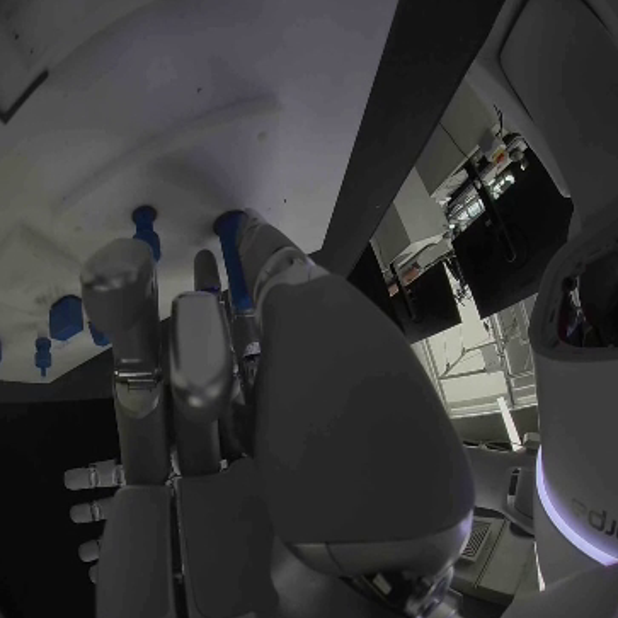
In the comparison between point column 416, row 181 and the blue peg @ column 230, row 227, the closer to the camera is the blue peg @ column 230, row 227.
In the comparison between point column 291, row 210 and point column 280, row 87, the closer to the camera is point column 280, row 87.
In the comparison between point column 215, row 155 and point column 266, row 196, the closer to the camera is point column 215, row 155.
In the comparison between point column 467, row 271 and point column 227, row 103, the closer to the camera is point column 227, row 103.
Measured in 3D, the distance from the blue peg @ column 230, row 227 to point column 227, row 103 is 5.4 centimetres.
